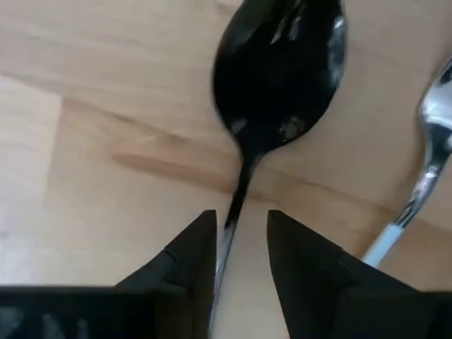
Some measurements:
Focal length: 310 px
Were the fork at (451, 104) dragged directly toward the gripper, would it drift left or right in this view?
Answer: left
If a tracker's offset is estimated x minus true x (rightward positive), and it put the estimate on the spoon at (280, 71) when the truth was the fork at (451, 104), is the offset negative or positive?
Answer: negative
